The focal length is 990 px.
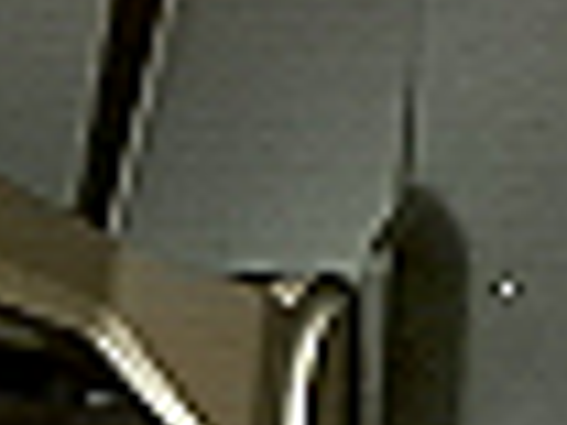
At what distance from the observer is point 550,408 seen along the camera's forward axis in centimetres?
40.2

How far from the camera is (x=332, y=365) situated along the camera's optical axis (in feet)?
1.246

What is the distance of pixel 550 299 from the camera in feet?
1.378

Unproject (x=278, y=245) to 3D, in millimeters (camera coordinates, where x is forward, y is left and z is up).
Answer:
(510, 2, -17)

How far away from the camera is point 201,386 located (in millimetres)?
324

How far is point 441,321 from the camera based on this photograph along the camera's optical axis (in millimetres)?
433

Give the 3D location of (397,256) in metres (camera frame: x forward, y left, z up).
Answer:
(0.457, -0.054, -0.021)

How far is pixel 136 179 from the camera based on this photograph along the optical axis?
1.904 feet

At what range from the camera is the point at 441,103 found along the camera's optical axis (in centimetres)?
48.1

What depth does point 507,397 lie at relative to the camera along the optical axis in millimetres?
410

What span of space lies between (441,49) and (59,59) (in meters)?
0.235

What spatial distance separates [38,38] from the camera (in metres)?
0.620

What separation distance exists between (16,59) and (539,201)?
0.337 metres

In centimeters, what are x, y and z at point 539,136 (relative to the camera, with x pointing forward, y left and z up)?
(45.3, -11.9, 3.5)
